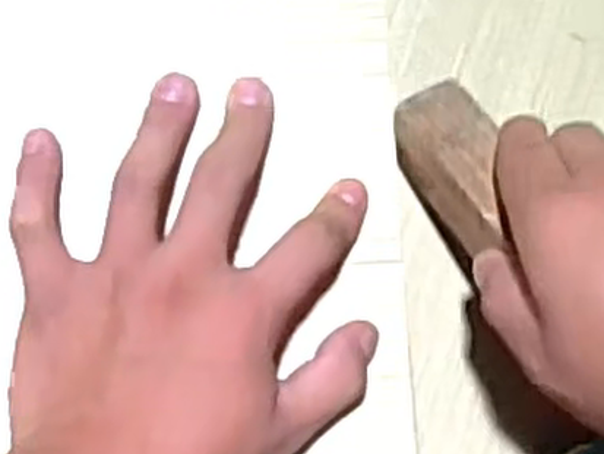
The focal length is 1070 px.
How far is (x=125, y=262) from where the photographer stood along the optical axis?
0.391m

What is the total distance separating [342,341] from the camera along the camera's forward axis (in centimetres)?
41.7

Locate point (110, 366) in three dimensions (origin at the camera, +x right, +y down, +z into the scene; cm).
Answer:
(-6.7, 4.9, 37.5)

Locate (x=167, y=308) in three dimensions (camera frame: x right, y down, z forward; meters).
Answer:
(-0.048, 0.029, 0.381)

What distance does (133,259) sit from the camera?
39.1 cm

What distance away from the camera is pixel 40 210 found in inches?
15.68

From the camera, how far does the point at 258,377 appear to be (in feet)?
1.263

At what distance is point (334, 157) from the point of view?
0.459m

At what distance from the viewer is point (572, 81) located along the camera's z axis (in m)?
0.479

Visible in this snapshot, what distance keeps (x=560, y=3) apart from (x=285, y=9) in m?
0.128

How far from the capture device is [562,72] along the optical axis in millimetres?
479

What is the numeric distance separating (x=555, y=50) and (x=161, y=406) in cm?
24.2

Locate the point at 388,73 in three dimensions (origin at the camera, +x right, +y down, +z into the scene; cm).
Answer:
(3.7, -6.6, 45.8)

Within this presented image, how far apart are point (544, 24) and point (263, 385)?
0.703 feet

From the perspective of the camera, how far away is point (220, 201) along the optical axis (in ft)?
1.310

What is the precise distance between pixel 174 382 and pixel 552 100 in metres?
0.218
